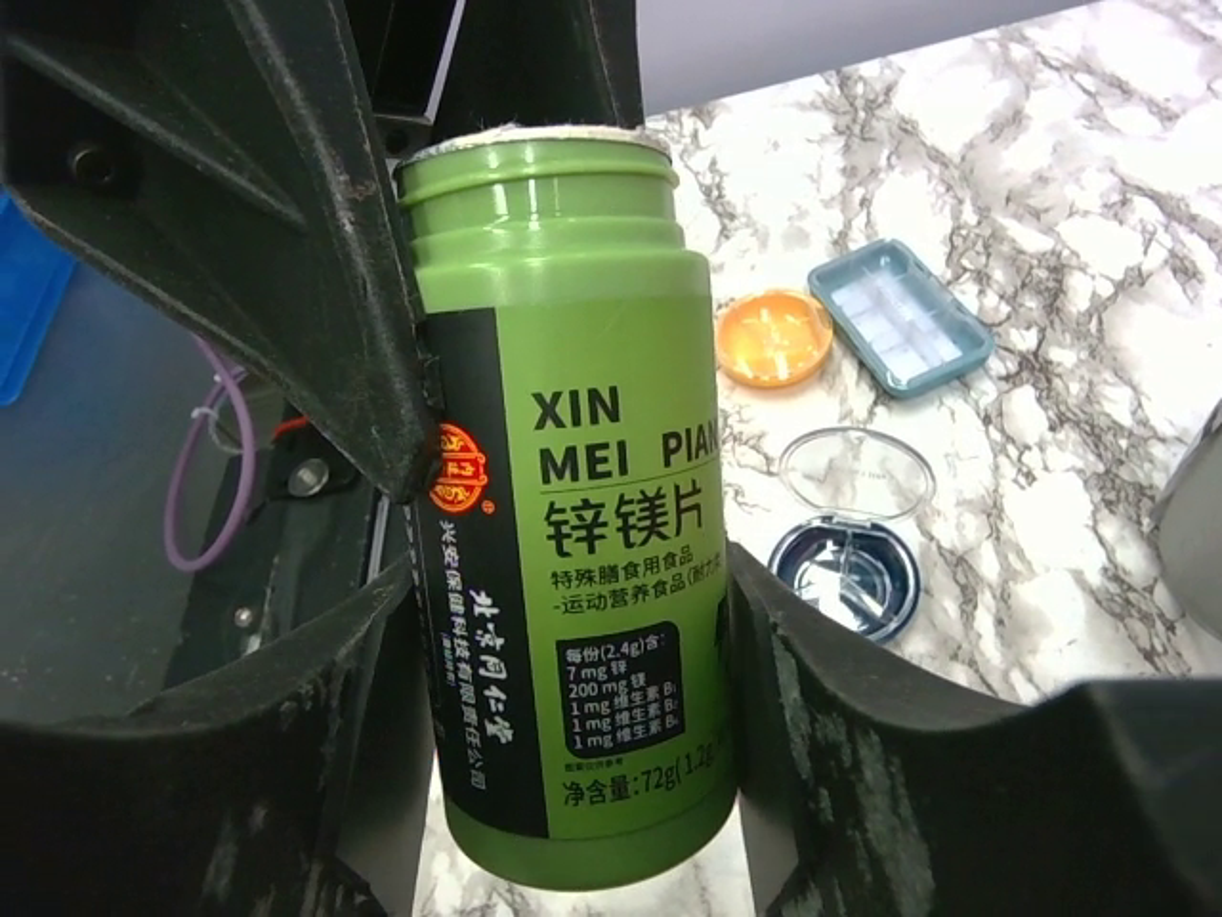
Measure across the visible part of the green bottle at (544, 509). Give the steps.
Actual size ≈ 4.5 cm
Opposite edges: (411, 516), (720, 500)
Apparent size = sqrt((720 - 411)^2 + (516 - 500)^2) = 309 px
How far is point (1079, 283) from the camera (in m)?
0.457
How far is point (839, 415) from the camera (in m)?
0.447
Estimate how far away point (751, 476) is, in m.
0.439
